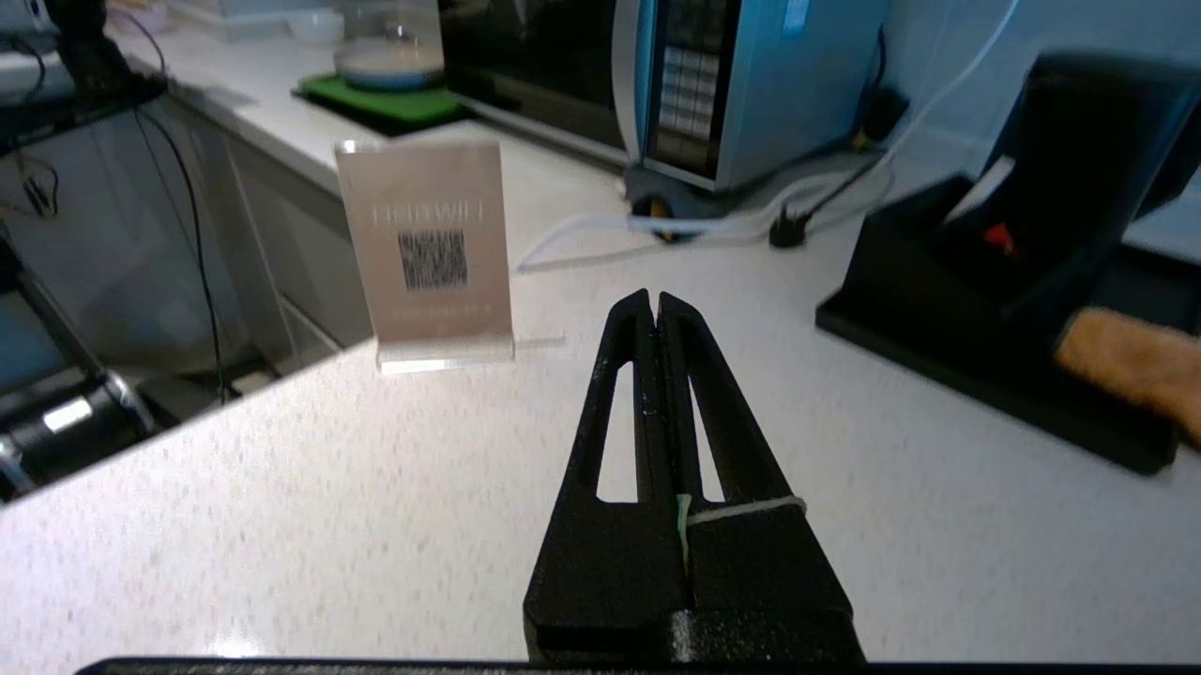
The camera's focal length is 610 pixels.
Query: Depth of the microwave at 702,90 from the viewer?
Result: Close to 59 cm.
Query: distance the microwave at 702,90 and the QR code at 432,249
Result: Roughly 33 cm in a straight line.
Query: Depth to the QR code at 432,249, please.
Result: It's 41 cm away.
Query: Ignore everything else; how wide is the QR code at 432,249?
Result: Around 4 cm across.
